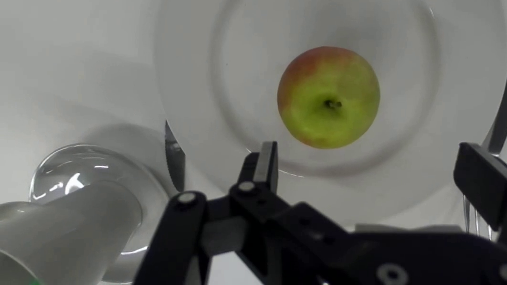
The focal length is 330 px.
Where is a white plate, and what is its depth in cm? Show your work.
Location: (191, 36)
Edges: (158, 83), (504, 83)
Apparent size = 504 - 158 = 346 px
True size: about 26.7 cm
Distance from the camera = focal length * true size / apparent size = 330 * 26.7 / 346 = 25.5 cm
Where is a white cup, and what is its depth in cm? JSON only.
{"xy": [80, 223], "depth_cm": 24.5}
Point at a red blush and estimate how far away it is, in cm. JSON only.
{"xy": [304, 65], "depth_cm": 19.9}
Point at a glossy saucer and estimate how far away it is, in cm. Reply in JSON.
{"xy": [61, 175], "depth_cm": 29.7}
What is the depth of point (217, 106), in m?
0.274
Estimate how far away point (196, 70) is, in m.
0.265
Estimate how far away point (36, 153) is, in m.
0.318
